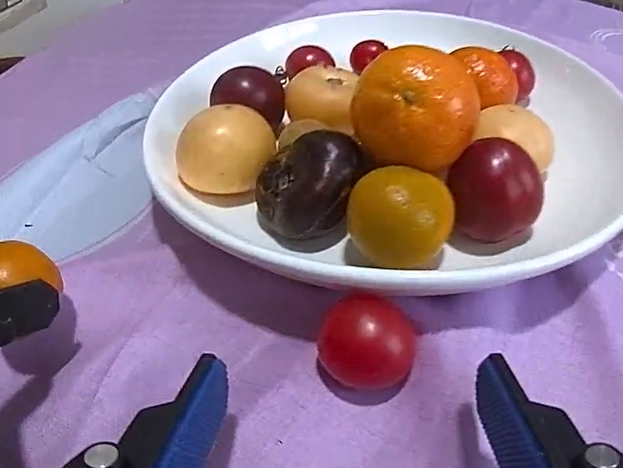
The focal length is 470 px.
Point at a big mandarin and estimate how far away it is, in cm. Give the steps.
Pixel: (416, 108)
Edges: (352, 96), (478, 120)
Size in the image = √((478 − 352)² + (120 − 96)²) = 128 px
True size ≈ 4.7 cm
Distance = focal length × true size ÷ size in the image = 470 × 4.7 ÷ 128 = 17.3 cm
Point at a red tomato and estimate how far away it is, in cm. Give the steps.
Pixel: (367, 341)
Edges: (320, 326), (414, 362)
Size in the image = √((414 − 320)² + (362 − 326)²) = 101 px
True size ≈ 3.2 cm
Distance = focal length × true size ÷ size in the image = 470 × 3.2 ÷ 101 = 14.9 cm
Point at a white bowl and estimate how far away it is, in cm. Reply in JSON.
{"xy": [612, 139], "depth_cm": 21.5}
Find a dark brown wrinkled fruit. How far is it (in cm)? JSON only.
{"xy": [309, 185], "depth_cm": 17.9}
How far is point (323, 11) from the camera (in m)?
0.403
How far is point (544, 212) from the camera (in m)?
0.202
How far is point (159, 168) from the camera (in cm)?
19.8
